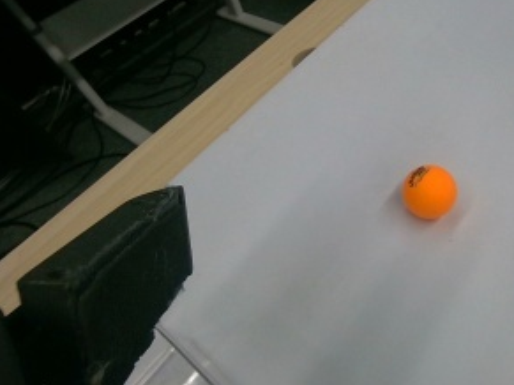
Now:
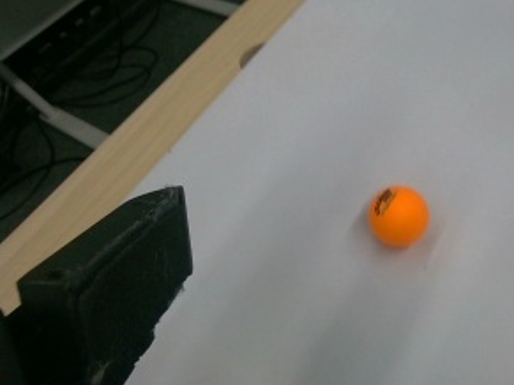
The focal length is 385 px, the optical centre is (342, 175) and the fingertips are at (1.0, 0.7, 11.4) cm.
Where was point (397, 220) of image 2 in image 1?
[427, 193]
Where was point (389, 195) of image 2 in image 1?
[422, 170]
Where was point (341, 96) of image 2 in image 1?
[383, 93]
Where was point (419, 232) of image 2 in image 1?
[447, 206]
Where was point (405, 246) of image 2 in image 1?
[434, 218]
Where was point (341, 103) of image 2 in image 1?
[383, 99]
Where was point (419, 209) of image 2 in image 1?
[448, 185]
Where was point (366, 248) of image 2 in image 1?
[398, 218]
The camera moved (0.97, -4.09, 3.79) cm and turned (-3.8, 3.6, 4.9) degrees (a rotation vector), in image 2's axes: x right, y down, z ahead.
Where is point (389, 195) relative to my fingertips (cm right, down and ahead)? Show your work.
In image 1: (422, 170)
Lens distortion: small
Without the rotation = (422, 170) rotated by (3.8, -3.6, -4.9) degrees = (396, 139)
Disparity in y = 139 - 195 = -56 px
Pixels from centre = 139 - 175 = -36 px
Depth = (focal length * move down - pixels from centre * move ahead) / disparity = (385 * (-4.09) - (-36) * 3.79) / (-56) = (-1574.65 - (-136.44)) / (-56) = -1438.21 / (-56) = 25.7 cm
Right of the camera = (x - centre x) * depth / focal length = (389 - 342) * 25.7 / 385 = 3.1 cm
Down from the camera = (y - centre y) * depth / focal length = (195 - 175) * 25.7 / 385 = 1.3 cm
Offset = (right, down, depth) - fingertips = (3.1, 1.3, 25.7) - (1.0, 0.7, 11.4) = (2.1, 0.6, 14.3) cm
Is that point where the fingertips would close? no
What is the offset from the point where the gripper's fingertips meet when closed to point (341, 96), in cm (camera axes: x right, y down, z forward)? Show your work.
In image 1: (383, 93)
Lens distortion: small
Without the rotation = (383, 93) rotated by (3.8, -3.6, -4.9) degrees = (351, 64)
Disparity in y = 64 - 96 = -32 px
Pixels from centre = 64 - 175 = -111 px
Depth = (focal length * move down - pixels from centre * move ahead) / disparity = (385 * (-4.09) - (-111) * 3.79) / (-32) = (-1574.65 - (-420.69)) / (-32) = -1153.96 / (-32) = 36.1 cm
Right of the camera = (x - centre x) * depth / focal length = (341 - 342) * 36.1 / 385 = -0.1 cm
Down from the camera = (y - centre y) * depth / focal length = (96 - 175) * 36.1 / 385 = -7.4 cm
Offset = (right, down, depth) - fingertips = (-0.1, -7.4, 36.1) - (1.0, 0.7, 11.4) = (-1.1, -8.1, 24.7) cm
Is that point where the fingertips would close? no
